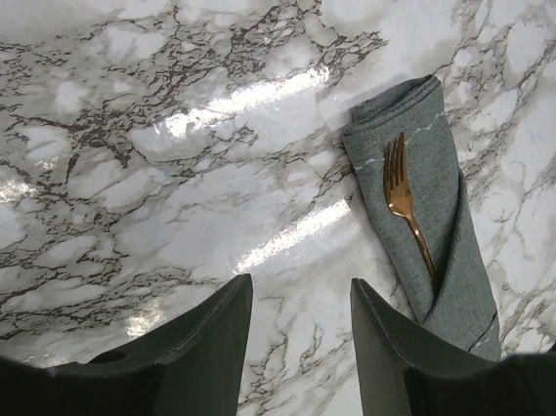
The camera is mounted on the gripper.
Query: Closer to the jaws, the copper fork or is it the grey cloth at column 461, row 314?
Result: copper fork
